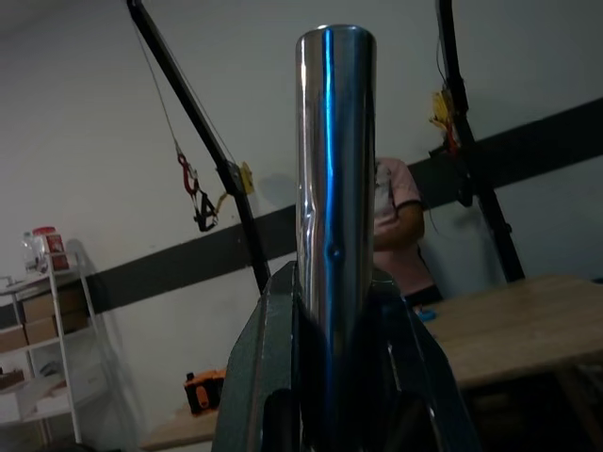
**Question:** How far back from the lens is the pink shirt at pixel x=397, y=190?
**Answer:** It's 118.1 cm away.

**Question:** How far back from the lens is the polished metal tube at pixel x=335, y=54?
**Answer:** It's 7.6 cm away.

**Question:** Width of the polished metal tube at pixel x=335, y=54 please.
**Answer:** Best guess: 1.6 cm.

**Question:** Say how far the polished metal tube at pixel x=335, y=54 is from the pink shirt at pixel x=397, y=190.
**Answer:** Somewhere around 114.8 cm.

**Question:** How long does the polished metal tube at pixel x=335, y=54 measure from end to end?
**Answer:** It measures roughly 8.1 cm.

